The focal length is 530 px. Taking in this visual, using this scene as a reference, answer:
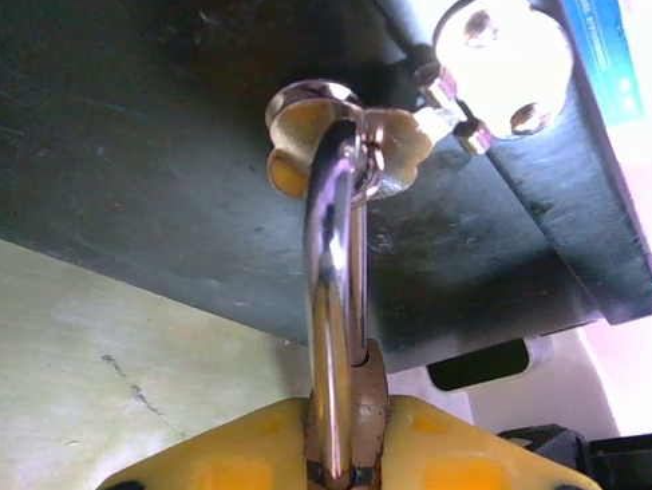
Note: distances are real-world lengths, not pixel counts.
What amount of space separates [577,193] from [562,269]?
0.04 metres

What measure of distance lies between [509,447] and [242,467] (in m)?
0.04

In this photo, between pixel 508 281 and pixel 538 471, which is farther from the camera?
pixel 508 281

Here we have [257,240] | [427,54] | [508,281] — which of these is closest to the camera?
[427,54]

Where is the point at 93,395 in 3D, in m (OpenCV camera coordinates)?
(-0.054, 0.035, 0.123)

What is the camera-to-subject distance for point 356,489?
0.07m

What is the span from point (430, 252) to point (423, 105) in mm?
55

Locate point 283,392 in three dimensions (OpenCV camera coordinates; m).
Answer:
(-0.014, 0.049, 0.177)

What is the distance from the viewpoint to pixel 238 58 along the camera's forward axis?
0.220 ft

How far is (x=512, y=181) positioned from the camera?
9.3cm

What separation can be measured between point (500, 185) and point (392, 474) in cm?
5.4

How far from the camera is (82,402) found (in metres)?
0.12

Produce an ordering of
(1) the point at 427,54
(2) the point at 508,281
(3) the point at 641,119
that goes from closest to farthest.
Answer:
(1) the point at 427,54 < (2) the point at 508,281 < (3) the point at 641,119

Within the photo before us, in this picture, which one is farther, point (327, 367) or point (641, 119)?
point (641, 119)

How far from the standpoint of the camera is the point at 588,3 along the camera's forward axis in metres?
0.26

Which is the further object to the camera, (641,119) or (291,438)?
(641,119)

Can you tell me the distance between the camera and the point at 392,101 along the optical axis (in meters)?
0.07

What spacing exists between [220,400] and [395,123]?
112mm

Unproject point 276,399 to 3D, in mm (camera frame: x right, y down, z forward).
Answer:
(-16, 50, 173)

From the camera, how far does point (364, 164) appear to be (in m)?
0.07

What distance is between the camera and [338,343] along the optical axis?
6.7cm

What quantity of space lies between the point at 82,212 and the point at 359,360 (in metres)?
0.06

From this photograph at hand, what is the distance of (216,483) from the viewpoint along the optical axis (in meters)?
0.07
